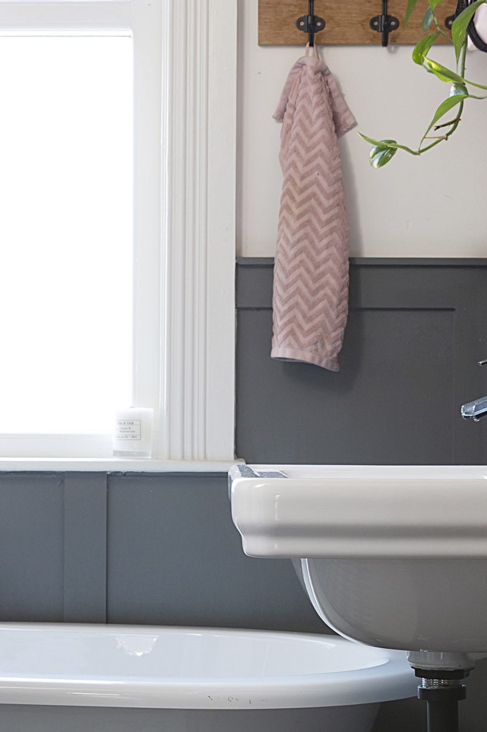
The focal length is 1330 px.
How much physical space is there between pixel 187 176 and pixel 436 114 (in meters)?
0.68

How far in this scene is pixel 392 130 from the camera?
262cm

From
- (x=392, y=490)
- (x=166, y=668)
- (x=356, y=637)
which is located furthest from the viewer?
(x=166, y=668)

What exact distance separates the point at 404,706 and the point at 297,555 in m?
1.41

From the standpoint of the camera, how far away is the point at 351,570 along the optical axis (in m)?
1.26

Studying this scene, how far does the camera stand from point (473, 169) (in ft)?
8.62

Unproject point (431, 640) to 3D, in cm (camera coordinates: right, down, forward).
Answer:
(19, 27, 133)

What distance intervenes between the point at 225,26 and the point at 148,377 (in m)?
0.71

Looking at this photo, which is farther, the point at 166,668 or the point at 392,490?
the point at 166,668

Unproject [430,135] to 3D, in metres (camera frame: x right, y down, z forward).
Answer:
(0.36, -0.44, 2.62)

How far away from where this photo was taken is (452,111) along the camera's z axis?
104 inches

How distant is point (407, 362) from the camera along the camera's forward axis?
2.60 metres

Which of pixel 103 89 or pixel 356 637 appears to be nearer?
pixel 356 637

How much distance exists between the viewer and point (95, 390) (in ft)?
9.03

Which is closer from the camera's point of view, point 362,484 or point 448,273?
point 362,484

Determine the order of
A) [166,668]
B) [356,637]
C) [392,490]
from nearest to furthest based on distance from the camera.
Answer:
[392,490], [356,637], [166,668]

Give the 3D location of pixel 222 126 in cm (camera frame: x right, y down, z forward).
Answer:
(-4, -47, 262)

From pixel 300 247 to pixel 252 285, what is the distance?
0.14 m

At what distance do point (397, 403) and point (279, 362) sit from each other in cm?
24

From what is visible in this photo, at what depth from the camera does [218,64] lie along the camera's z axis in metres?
2.62

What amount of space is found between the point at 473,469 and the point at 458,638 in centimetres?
39

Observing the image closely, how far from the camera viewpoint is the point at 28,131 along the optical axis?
9.16 feet

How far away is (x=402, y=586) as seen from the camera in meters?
1.24
